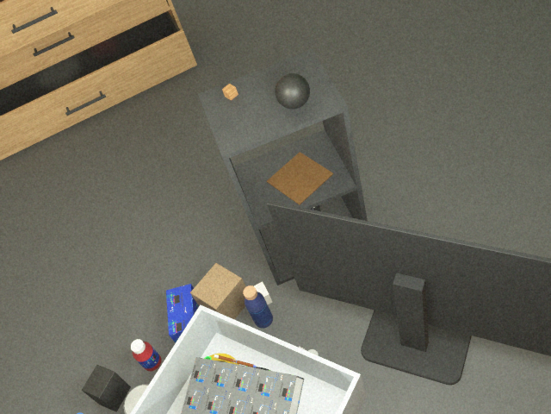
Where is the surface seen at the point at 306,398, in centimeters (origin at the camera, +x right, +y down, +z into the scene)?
(6.7, 41.7, 135.1)

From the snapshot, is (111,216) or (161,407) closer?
(161,407)

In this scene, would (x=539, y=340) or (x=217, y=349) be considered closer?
(x=539, y=340)

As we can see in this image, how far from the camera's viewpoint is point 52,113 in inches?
79.11

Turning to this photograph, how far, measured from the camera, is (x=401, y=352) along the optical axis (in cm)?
135.9

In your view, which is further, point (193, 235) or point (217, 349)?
point (193, 235)

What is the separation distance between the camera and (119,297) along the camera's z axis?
1624 mm

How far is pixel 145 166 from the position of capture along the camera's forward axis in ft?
6.226

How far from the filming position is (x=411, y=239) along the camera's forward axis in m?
1.063

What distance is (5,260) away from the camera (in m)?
1.789

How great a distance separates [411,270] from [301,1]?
1.389 metres

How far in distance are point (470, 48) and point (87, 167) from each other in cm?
124.1

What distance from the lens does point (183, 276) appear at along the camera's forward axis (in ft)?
5.315

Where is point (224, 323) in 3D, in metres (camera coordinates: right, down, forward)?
(-0.116, 0.263, 1.402)

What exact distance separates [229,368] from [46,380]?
0.544 meters

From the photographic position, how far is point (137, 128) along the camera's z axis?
2.012 metres

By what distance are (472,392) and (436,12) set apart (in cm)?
126.8

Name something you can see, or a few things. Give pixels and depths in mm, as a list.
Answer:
- bottle (145,354): 1424 mm
- monitor (422,289): 1141 mm
